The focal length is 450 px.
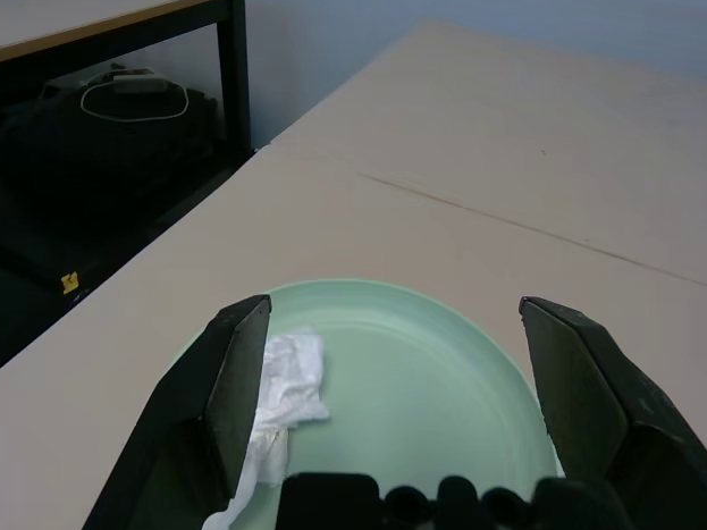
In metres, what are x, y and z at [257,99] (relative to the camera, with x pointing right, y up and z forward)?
(-0.350, 0.602, 1.609)

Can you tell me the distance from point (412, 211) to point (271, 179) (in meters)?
0.131

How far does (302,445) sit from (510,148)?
0.408 metres

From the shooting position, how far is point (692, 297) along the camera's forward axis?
34.1cm

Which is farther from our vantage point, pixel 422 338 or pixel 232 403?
pixel 422 338

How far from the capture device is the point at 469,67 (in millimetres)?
685

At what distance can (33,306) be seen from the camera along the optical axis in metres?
0.974

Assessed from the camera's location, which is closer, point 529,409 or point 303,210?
point 529,409

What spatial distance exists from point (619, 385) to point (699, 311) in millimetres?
329

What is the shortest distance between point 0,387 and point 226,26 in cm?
96.8

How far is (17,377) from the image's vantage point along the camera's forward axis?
0.243 meters

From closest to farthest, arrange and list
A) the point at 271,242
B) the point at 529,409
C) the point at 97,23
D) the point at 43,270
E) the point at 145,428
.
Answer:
the point at 145,428
the point at 529,409
the point at 271,242
the point at 97,23
the point at 43,270

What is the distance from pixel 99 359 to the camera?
0.254 meters

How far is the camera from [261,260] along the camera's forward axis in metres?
0.326

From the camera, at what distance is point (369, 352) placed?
261mm

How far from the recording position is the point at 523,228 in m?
0.387

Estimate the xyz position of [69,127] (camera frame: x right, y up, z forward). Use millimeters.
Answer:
(-982, 476, 1522)
